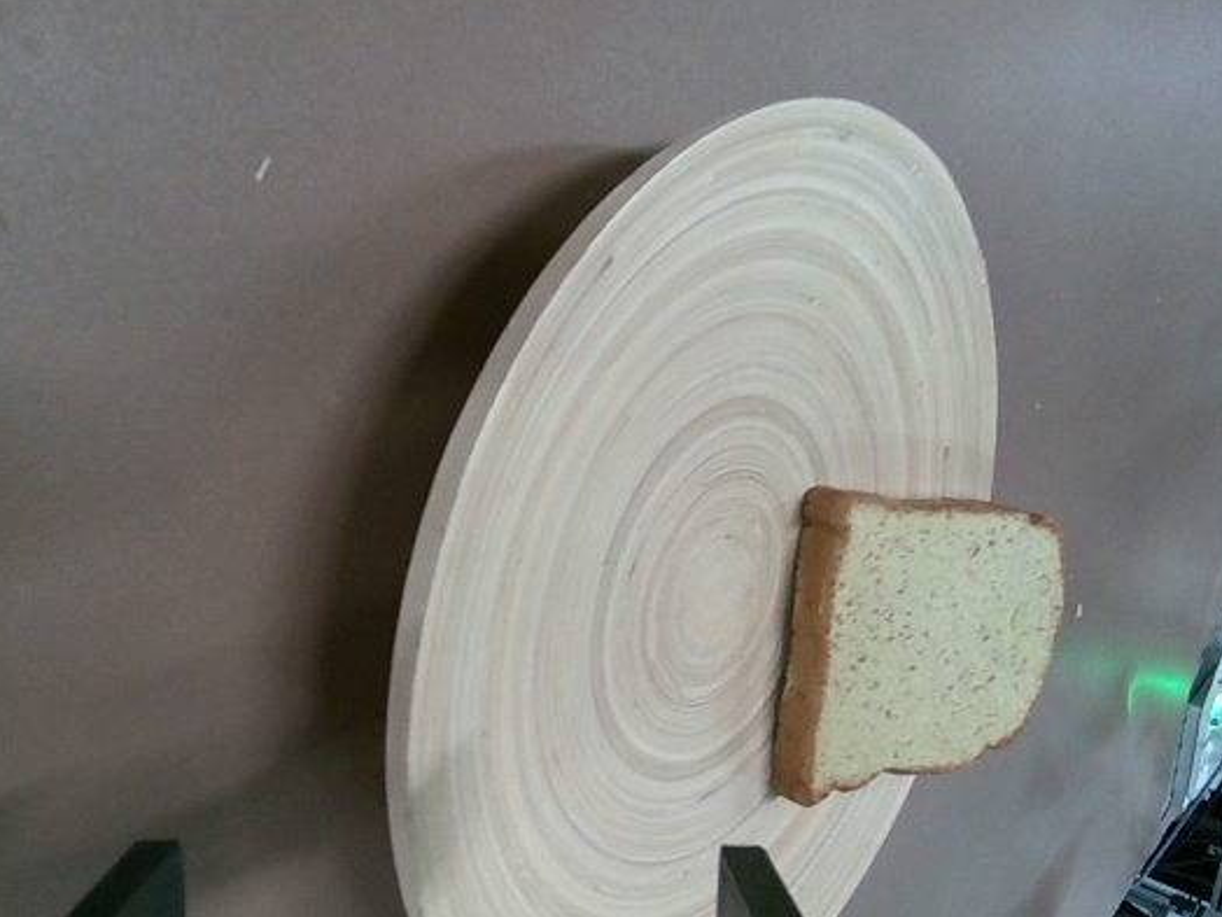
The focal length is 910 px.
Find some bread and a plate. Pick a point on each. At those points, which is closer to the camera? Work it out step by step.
Bread: pixel (924, 638), depth ≈ 34.1 cm
Plate: pixel (644, 654), depth ≈ 27.9 cm
Compare the depths: 27.9 < 34.1
Closer: plate
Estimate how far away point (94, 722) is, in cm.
17.6
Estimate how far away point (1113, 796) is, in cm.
87.2
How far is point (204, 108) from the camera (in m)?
0.167
